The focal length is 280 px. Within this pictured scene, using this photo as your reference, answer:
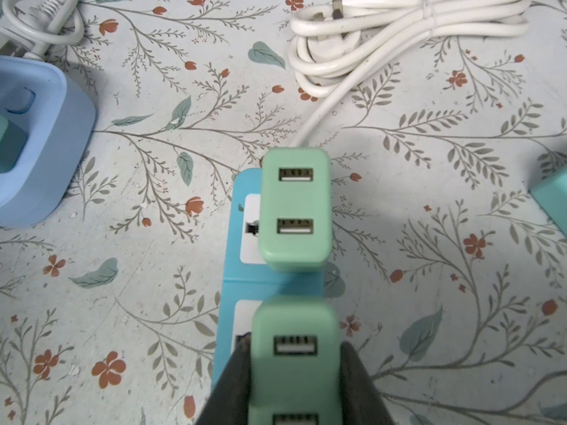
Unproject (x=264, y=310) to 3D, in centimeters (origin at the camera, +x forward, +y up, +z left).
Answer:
(8.4, -2.6, 0.5)

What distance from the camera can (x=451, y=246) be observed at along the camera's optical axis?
0.545ft

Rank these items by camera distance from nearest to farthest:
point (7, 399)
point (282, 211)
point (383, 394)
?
point (383, 394)
point (282, 211)
point (7, 399)

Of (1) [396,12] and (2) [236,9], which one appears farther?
(2) [236,9]

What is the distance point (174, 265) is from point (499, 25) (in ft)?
0.892

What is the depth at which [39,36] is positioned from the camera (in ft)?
0.637

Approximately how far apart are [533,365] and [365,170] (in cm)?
13.3

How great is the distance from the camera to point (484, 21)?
19.0 centimetres

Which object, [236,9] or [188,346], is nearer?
[188,346]

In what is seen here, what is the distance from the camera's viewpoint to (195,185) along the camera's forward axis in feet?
0.613

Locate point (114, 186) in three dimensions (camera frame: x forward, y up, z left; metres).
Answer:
(0.190, 0.017, 0.110)

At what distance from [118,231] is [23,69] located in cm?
11.3

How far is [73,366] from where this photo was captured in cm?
16.4

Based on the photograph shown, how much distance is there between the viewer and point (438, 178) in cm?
17.7

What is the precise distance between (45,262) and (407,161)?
0.233 meters

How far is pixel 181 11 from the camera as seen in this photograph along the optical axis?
0.226 m

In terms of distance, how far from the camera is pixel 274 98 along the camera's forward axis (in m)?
0.200

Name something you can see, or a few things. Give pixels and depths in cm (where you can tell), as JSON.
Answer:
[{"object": "green plug", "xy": [295, 386], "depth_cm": 8.0}, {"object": "matching plug", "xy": [295, 208], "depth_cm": 9.9}, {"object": "coiled cord", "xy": [410, 24]}]
